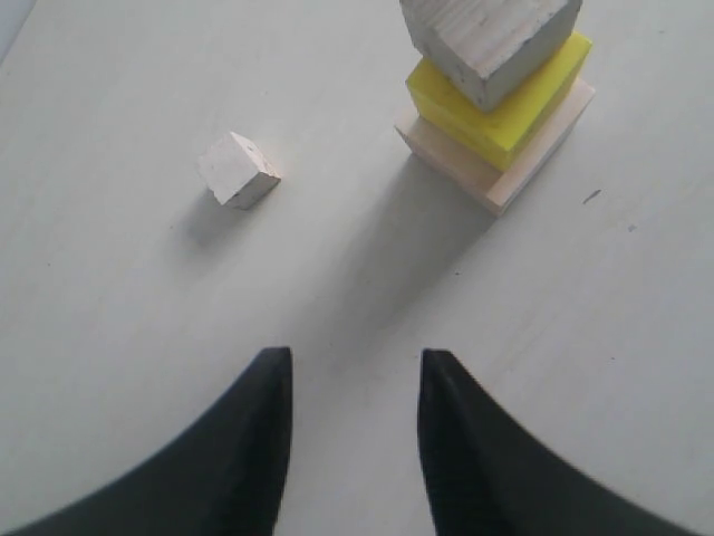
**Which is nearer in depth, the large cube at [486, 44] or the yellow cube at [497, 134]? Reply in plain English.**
Between the large cube at [486, 44] and the yellow cube at [497, 134], the one closer to the camera is the large cube.

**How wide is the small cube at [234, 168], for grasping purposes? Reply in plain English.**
To grasp the small cube at [234, 168], the gripper must open about 4.8 centimetres.

